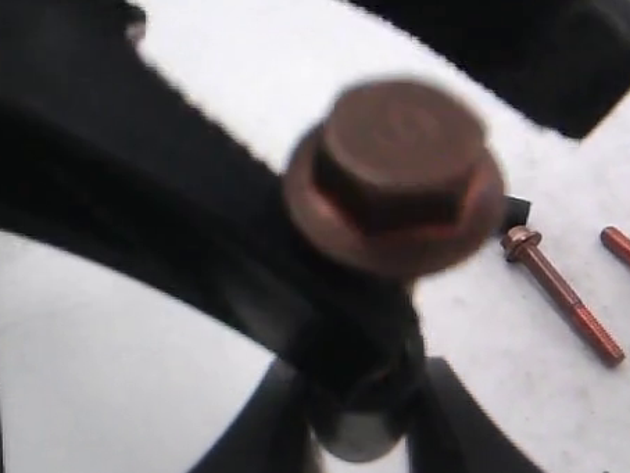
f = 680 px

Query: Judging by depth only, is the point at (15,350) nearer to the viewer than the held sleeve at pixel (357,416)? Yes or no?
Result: no
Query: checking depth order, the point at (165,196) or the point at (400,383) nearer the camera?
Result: the point at (165,196)
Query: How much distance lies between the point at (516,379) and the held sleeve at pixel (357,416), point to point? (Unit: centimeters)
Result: 21.1 centimeters
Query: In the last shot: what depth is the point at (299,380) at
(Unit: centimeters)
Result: 10.5 centimeters
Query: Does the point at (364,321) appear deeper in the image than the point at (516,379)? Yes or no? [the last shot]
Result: no
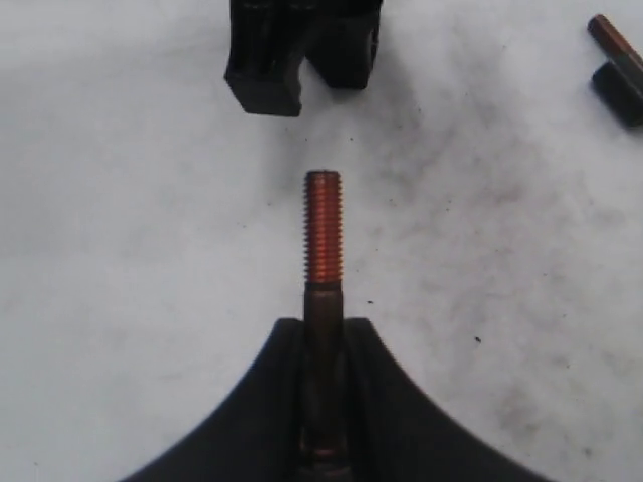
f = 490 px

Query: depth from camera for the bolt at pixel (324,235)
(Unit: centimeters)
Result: 10.8 centimeters
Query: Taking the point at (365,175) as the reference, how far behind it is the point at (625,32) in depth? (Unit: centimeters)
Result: 4.3 centimeters
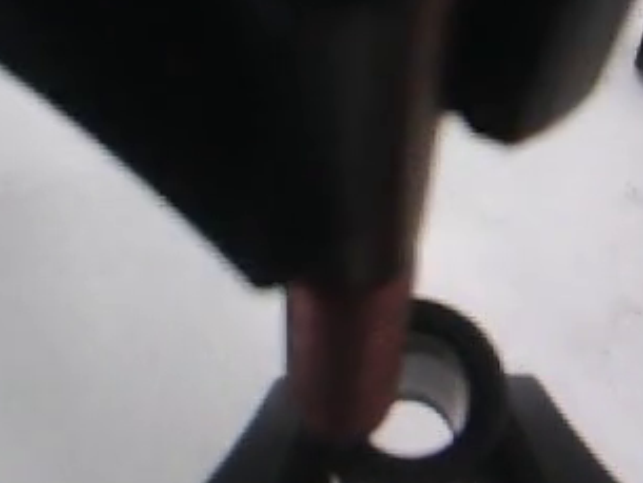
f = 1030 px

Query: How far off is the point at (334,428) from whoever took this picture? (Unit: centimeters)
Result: 9.5 centimeters
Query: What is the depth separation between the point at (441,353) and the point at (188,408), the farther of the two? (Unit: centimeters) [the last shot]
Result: 16.0 centimeters
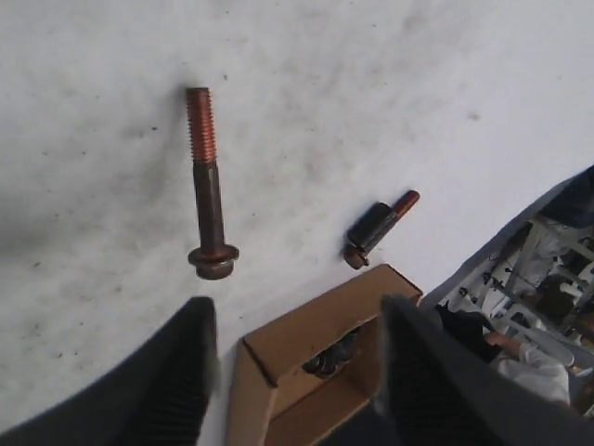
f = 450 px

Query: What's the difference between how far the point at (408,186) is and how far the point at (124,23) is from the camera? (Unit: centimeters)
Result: 19.0 centimeters
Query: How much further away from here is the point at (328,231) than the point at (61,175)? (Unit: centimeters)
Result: 13.8 centimeters
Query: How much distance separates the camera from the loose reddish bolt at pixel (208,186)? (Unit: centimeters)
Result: 17.2 centimeters
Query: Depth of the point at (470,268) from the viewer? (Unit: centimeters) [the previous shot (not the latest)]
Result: 28.4 centimeters
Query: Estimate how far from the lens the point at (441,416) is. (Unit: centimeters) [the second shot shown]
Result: 7.6 centimeters
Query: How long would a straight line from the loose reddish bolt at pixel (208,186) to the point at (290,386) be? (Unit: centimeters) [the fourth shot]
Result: 28.7 centimeters
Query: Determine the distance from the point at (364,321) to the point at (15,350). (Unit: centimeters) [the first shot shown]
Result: 26.9 centimeters
